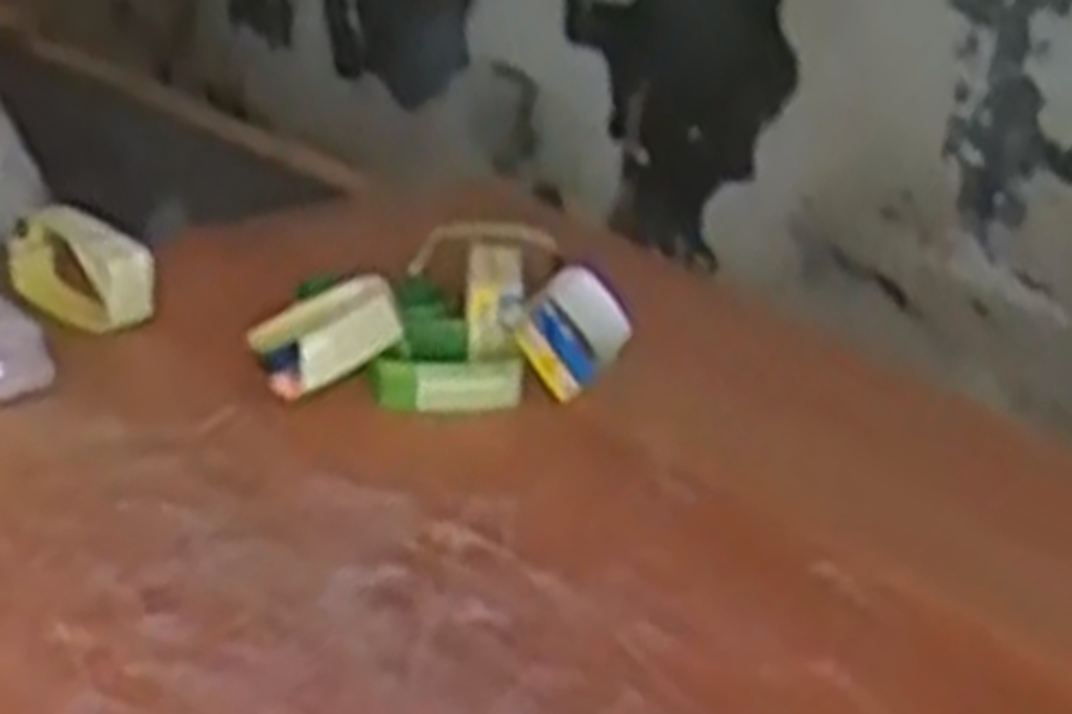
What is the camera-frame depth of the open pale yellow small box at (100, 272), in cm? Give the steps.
Opposite edges: (7, 269), (154, 269)
Physical span across the line of sight ≈ 6.6 cm
Span in pixels = 154 − 7 = 147 px
Focal length ≈ 1740 px
Depth = focal length × physical span ÷ span in pixels = 1740 × 6.6 ÷ 147 = 78.1 cm
